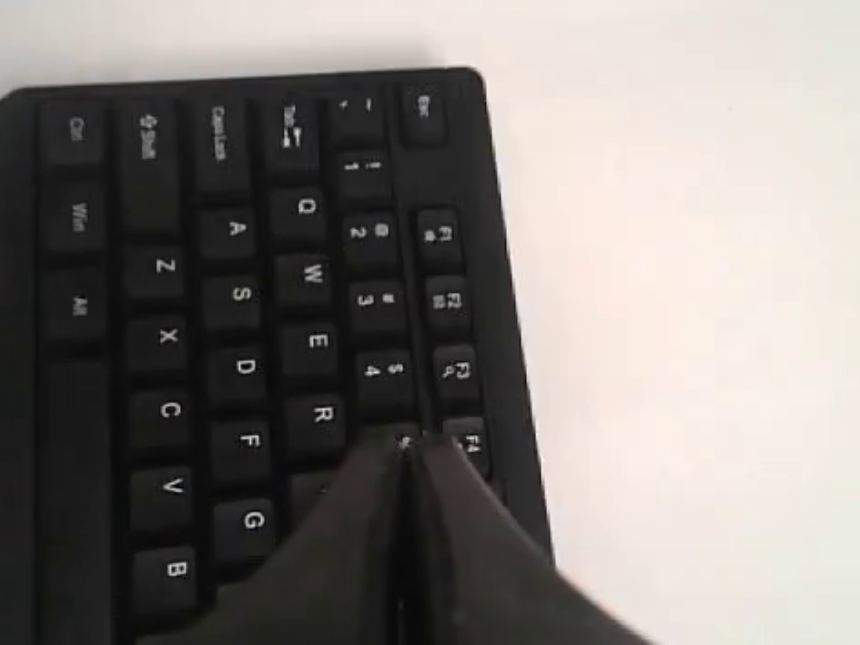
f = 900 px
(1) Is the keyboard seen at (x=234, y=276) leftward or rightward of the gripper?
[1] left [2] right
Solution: [1] left
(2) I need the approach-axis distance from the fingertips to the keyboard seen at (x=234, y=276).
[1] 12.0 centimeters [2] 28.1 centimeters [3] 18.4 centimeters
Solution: [1] 12.0 centimeters
